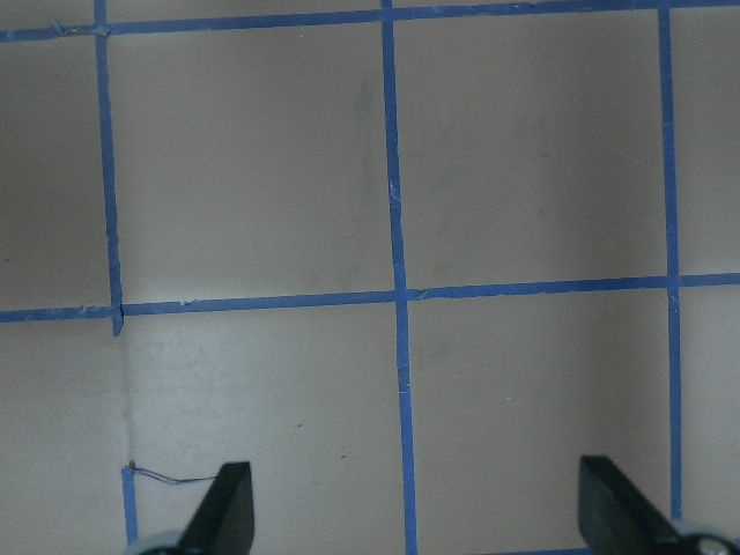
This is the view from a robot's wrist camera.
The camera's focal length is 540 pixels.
1. Tell me the distance from the camera to pixel (119, 478). I need it in m. A rough figure will do. Digits only.
0.47
2. How far does the camera sit from pixel (567, 482)? I need it in m. A rough figure will do. Digits only.
0.48
3. How far from pixel (119, 478) is pixel (483, 243)? I need it in m. A rough figure will do. Digits only.
0.38
4. Depth of pixel (72, 300) from the viewer? I need it in m. A rough figure will do. Digits only.
0.47
5. Say whether pixel (483, 243) is located less than 0.2 meters from the camera that shot this. Write 1 for yes and 0 for no.
0
6. Would you say pixel (97, 427) lies more than 1 meter from where the camera is? Write 1 for yes and 0 for no.
0
7. Find the distance between pixel (483, 466) and the camera. I need it in m. A rough figure will do. Digits only.
0.48
8. the depth at pixel (330, 115)? I need it in m. A rough figure will do. Digits only.
0.46
